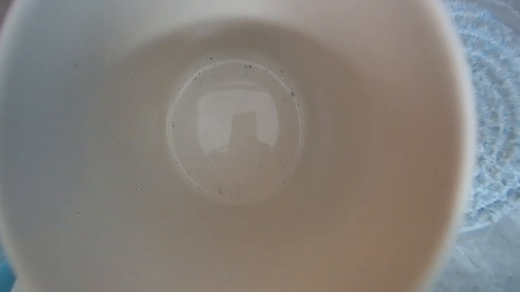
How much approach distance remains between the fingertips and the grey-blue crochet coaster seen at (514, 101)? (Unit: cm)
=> Roughly 5.4 centimeters.
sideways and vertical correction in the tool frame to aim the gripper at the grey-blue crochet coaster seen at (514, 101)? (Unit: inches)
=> Right 5.5 inches, up 1.6 inches.
